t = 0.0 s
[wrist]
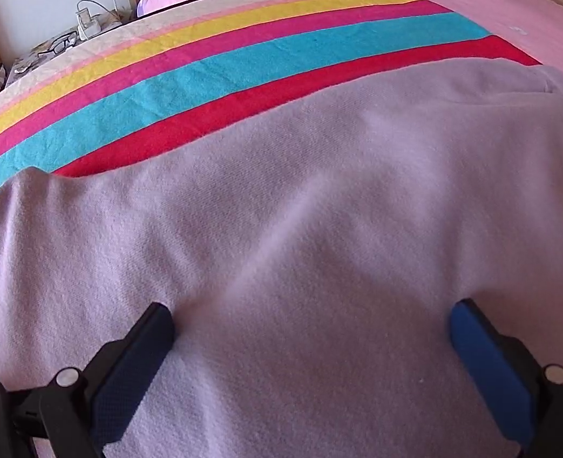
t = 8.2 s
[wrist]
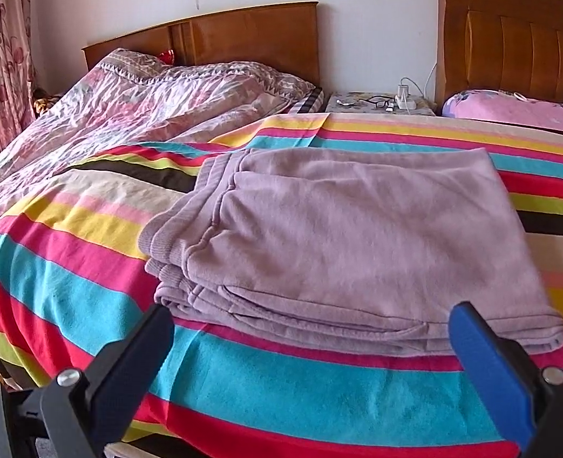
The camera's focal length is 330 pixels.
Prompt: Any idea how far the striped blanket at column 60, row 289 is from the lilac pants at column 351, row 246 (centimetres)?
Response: 30.6 centimeters

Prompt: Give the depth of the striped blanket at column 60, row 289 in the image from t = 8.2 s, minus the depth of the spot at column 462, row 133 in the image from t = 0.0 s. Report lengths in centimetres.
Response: 17.1 centimeters

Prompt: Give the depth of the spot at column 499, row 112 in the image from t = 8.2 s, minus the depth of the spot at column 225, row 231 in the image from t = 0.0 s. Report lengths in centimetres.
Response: 84.7 centimeters

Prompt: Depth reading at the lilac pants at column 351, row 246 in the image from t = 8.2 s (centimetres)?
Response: 25.7 centimeters

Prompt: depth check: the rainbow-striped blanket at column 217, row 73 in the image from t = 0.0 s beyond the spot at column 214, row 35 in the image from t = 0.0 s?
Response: No

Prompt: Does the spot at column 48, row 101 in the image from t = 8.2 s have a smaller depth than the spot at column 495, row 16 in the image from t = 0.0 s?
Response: No

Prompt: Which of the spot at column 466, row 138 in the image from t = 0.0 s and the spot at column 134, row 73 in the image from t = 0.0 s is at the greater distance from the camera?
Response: The spot at column 134, row 73 in the image from t = 0.0 s

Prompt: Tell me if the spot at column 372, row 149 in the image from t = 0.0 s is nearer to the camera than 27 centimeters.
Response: Yes

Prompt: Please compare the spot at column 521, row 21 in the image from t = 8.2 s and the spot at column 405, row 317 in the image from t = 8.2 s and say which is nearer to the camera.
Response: The spot at column 405, row 317 in the image from t = 8.2 s

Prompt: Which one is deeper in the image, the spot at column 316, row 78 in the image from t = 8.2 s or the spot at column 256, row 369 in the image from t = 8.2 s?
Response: The spot at column 316, row 78 in the image from t = 8.2 s

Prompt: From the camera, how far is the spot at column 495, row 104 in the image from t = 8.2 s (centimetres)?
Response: 106.5 centimeters

